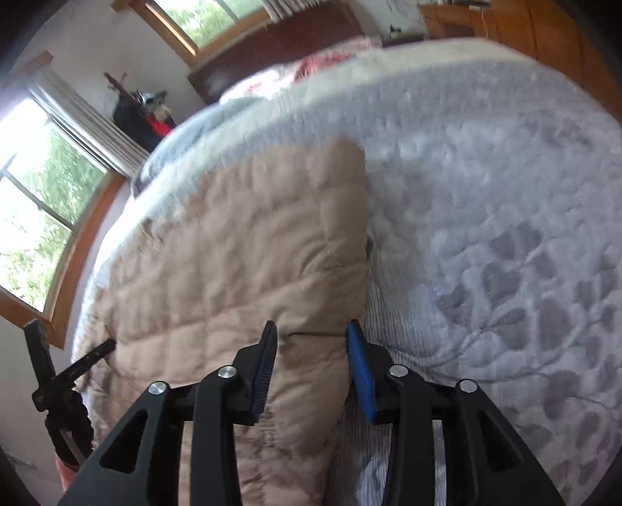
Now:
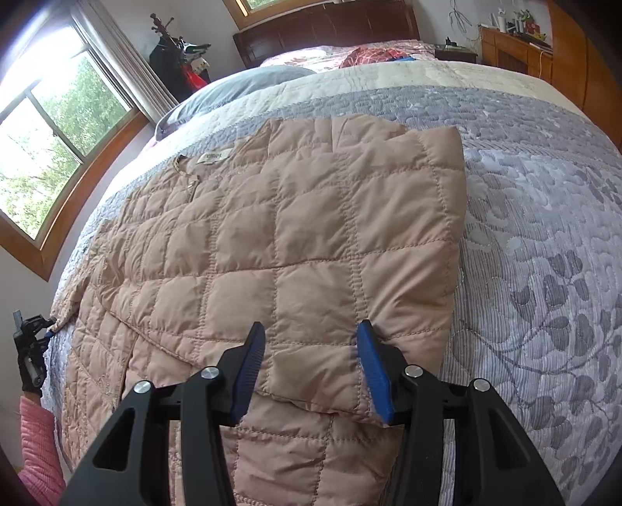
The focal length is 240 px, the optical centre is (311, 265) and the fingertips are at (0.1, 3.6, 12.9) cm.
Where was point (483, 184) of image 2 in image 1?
[400, 180]
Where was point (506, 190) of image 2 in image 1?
[429, 177]
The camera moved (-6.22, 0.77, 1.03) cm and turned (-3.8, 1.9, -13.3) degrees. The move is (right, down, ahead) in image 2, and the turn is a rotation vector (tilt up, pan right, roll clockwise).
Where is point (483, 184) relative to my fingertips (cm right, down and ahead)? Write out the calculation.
Same point in image 1: (400, 180)
Lens distortion: too large to triangulate
Estimated depth ≈ 14.6 cm
Right of the camera ≈ 13.6 cm
Down from the camera ≈ -6.4 cm
Offset = (right, down, depth) - fingertips = (13.6, -6.4, 14.6) - (0.1, 3.6, 12.9) = (13.5, -10.0, 1.7) cm
Between the fingers? no
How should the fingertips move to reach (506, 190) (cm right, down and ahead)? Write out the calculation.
Same point in image 1: (429, 177)
Lens distortion: too large to triangulate
Estimated depth ≈ 13.6 cm
Right of the camera ≈ 15.5 cm
Down from the camera ≈ -5.9 cm
Offset = (right, down, depth) - fingertips = (15.5, -5.9, 13.6) - (0.1, 3.6, 12.9) = (15.4, -9.5, 0.7) cm
Between the fingers? no
